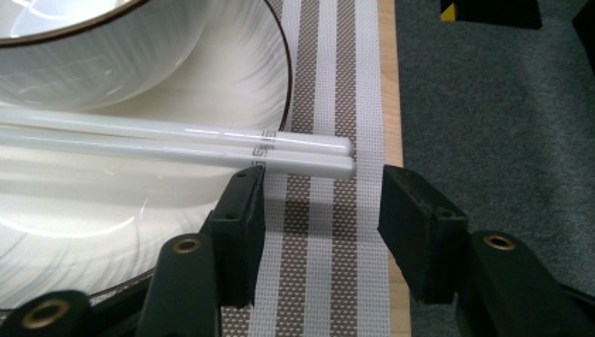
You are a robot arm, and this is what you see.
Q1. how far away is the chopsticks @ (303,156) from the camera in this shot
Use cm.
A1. 11.4

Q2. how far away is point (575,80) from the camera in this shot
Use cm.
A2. 100.4

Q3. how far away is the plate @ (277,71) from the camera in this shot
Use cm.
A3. 14.0

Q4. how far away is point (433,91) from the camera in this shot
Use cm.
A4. 94.6

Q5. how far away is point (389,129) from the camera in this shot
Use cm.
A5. 16.6

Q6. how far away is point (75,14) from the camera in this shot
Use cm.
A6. 13.1

